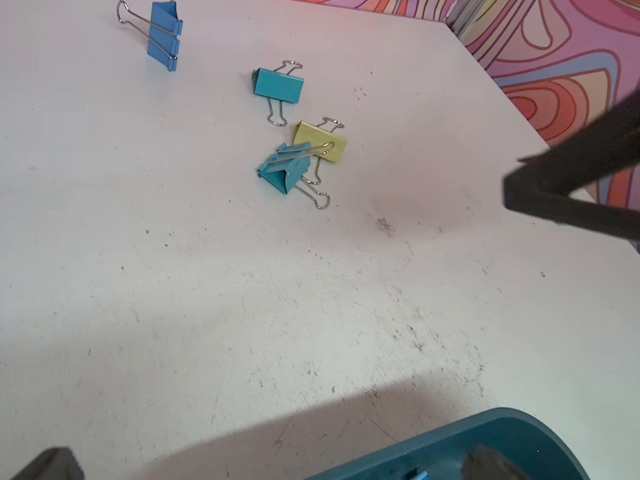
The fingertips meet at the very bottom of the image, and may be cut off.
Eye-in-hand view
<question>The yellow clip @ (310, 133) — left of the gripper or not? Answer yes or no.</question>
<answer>no</answer>
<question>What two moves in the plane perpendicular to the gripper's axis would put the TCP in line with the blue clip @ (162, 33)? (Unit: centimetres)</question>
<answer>Shift 9.8 cm left and 7.3 cm up.</answer>
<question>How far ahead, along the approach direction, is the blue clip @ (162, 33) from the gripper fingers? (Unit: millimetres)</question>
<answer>Looks like 377 mm.</answer>
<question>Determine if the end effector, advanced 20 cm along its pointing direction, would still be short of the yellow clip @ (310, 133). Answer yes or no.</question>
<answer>yes</answer>
